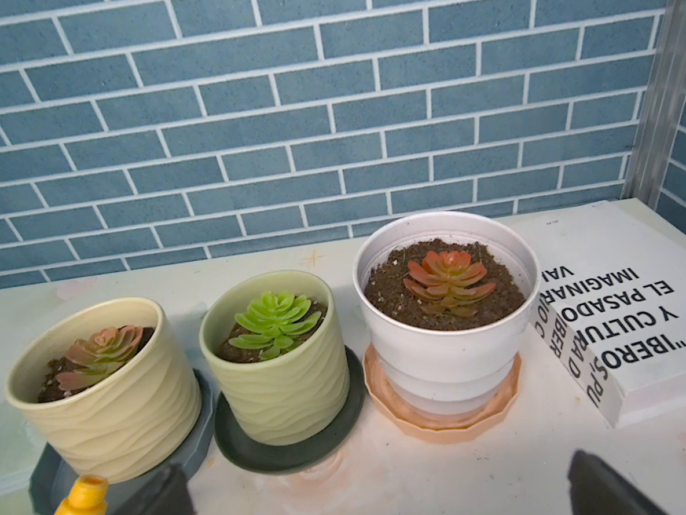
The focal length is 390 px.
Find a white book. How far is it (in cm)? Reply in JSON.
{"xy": [660, 331], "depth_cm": 31.9}
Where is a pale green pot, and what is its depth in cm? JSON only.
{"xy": [285, 394], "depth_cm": 28.3}
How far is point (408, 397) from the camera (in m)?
0.30
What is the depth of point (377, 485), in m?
0.29
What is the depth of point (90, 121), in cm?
50.4
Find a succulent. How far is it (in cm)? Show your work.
Location: (440, 280)
Endpoints: (446, 310), (453, 250)
Apparent size = sqrt((453 - 446)^2 + (310 - 250)^2) = 60 px
Physical size: about 4.3 cm
Depth = focal length * physical size / apparent size = 390 * 4.3 / 60 = 27.9 cm
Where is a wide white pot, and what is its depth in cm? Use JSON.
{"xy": [447, 370], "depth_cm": 25.6}
